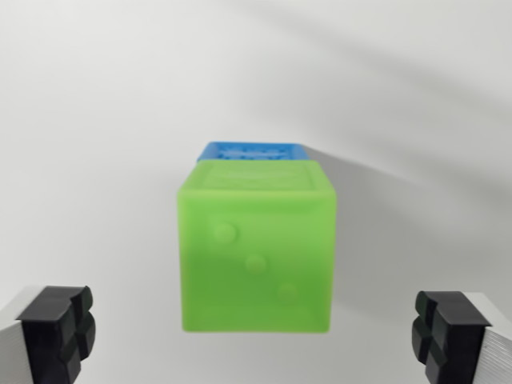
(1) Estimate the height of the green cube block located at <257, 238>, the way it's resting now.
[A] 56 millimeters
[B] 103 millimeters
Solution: [B] 103 millimeters
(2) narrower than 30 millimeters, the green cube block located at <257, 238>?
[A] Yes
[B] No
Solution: [B] No
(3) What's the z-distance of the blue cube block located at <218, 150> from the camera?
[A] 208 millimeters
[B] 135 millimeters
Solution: [A] 208 millimeters
